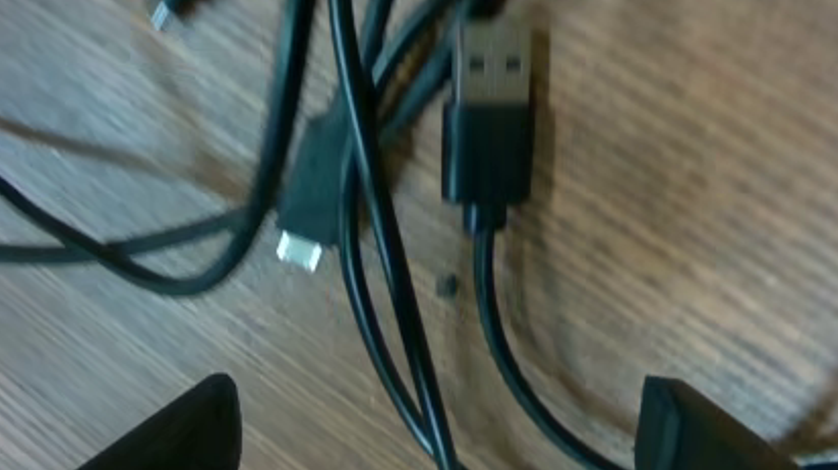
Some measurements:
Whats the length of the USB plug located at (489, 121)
0.034 metres
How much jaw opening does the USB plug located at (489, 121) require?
0.014 metres
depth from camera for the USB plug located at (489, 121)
0.105 metres
